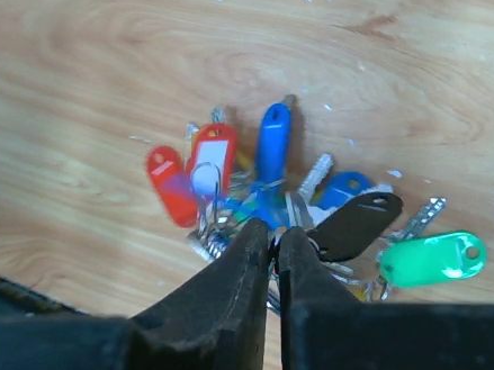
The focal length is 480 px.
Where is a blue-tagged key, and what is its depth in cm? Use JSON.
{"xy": [347, 183], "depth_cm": 23.5}
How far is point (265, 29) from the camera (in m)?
0.25
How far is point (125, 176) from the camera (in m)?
0.28
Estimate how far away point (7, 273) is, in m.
0.32
